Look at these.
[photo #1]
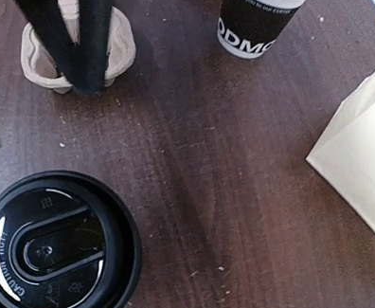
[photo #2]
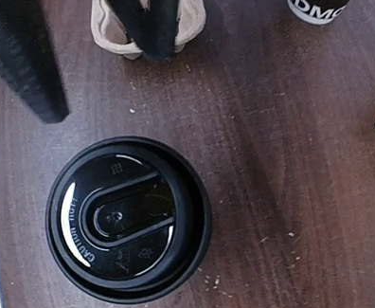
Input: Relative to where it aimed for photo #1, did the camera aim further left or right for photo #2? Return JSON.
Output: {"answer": "left"}
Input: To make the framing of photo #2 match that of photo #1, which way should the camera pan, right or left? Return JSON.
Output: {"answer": "right"}
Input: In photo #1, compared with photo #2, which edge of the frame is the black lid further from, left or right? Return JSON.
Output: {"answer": "right"}
